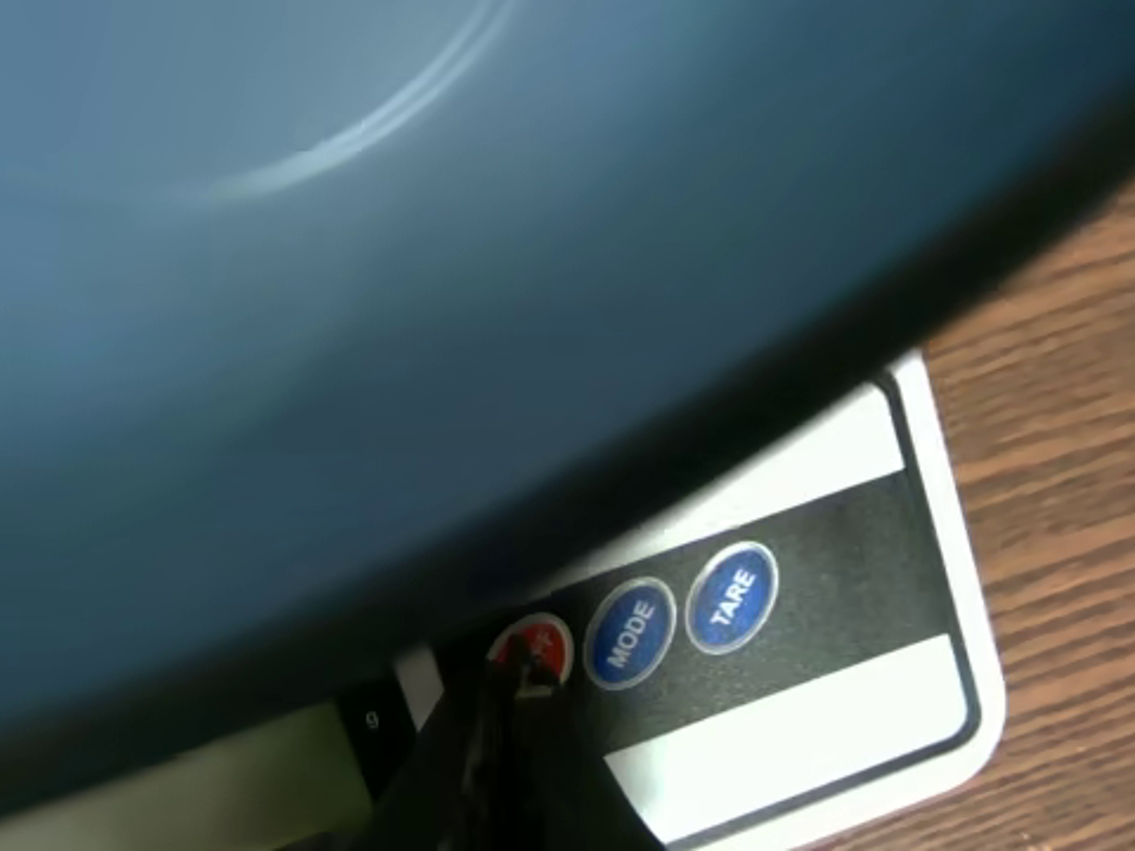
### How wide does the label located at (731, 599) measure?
I'd estimate 1.1 centimeters.

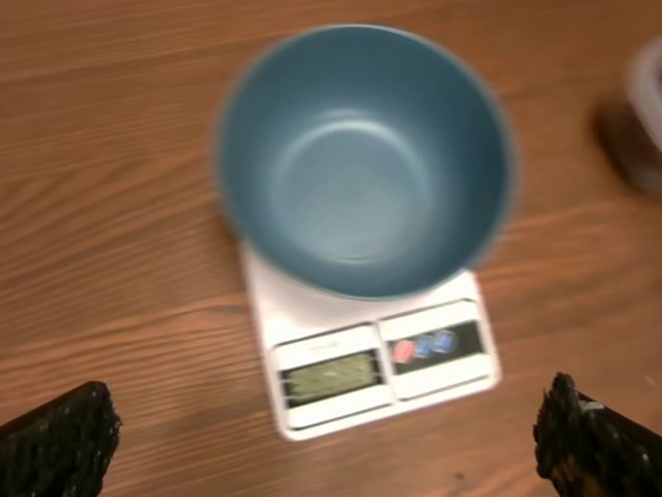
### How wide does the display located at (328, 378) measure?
I'd estimate 2.2 centimeters.

